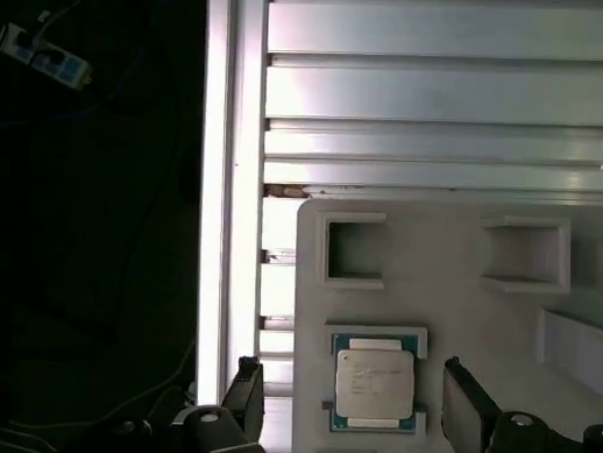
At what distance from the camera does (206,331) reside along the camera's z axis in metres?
0.281

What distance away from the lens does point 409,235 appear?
268 millimetres

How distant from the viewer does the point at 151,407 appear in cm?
112.7

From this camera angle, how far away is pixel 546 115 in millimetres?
268

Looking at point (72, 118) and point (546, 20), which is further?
point (72, 118)

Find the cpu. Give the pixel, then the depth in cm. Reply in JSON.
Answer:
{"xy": [377, 384], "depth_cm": 25.2}

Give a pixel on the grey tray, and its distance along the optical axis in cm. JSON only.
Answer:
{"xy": [455, 330], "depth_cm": 26.4}

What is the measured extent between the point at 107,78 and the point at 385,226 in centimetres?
107.6

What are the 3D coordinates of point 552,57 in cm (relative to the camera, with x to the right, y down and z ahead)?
(15.1, -10.2, 26.8)

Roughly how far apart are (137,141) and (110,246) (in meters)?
0.262

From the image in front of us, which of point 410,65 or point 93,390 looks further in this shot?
point 93,390

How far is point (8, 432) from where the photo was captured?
1.158m

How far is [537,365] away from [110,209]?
3.503 feet

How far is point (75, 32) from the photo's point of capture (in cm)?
114.6

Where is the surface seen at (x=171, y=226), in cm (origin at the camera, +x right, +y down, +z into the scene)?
(-31.1, 0.0, 112.5)

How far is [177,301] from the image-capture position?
1.123 metres

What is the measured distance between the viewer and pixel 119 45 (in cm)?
113.9

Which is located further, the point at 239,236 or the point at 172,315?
the point at 172,315

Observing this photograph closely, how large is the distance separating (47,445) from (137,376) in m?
0.285
